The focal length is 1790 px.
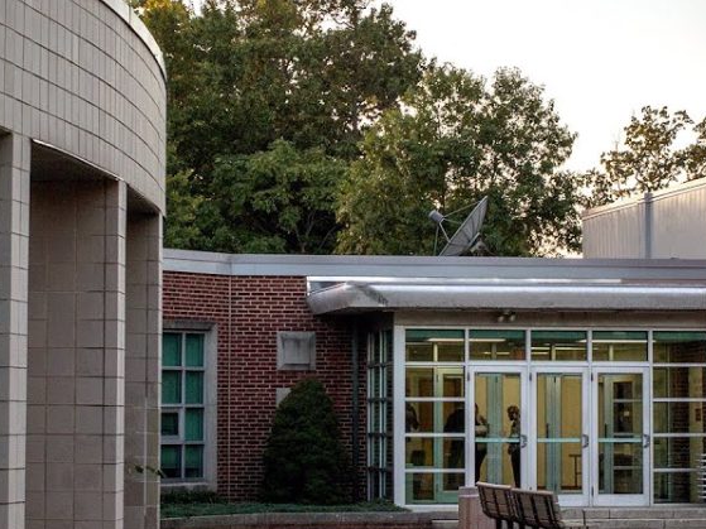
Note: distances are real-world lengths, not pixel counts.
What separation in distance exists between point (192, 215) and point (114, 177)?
3629 centimetres

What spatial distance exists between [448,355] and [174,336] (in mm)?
4222

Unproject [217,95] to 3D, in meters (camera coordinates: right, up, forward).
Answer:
(-4.34, 5.43, 57.35)

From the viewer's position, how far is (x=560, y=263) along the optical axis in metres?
28.5

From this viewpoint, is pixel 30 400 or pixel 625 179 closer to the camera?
pixel 30 400

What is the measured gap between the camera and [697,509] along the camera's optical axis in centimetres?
2642

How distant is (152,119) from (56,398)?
3030mm

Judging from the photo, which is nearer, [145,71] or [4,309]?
[4,309]

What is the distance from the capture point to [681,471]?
27.4m

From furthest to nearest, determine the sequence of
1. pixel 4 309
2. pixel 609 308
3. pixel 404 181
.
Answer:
pixel 404 181
pixel 609 308
pixel 4 309

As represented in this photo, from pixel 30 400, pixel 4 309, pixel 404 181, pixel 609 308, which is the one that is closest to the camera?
pixel 4 309

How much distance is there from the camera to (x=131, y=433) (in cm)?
1589

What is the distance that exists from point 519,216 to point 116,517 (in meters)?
38.9

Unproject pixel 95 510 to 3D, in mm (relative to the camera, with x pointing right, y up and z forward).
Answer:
(-1967, -1880, 13601)

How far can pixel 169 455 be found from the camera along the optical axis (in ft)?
89.9

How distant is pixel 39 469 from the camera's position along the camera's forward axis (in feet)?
45.1

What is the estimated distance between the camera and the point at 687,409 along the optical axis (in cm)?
2742

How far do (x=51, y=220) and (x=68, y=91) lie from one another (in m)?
1.45

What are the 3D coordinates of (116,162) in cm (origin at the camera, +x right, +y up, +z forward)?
(-183, 79, 1386)

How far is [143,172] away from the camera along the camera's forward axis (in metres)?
15.0

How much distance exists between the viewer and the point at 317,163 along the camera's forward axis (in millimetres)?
55870

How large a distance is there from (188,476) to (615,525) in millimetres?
6591
